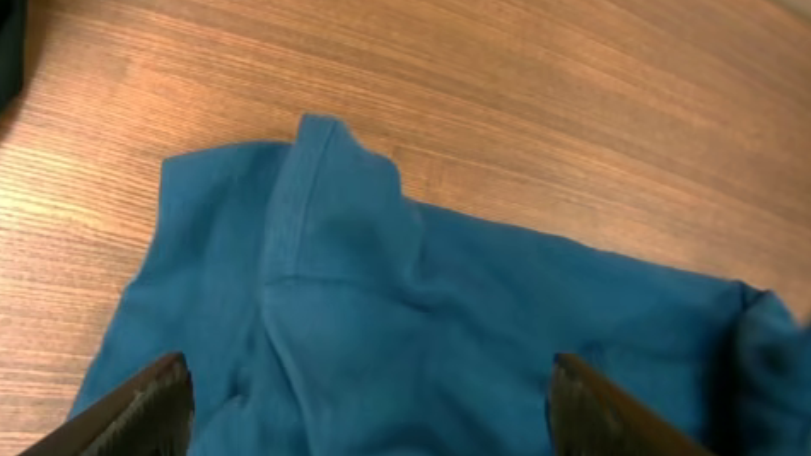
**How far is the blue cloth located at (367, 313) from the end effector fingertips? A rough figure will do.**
About 23 centimetres

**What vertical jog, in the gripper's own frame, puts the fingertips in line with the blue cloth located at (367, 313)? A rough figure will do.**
14 centimetres down

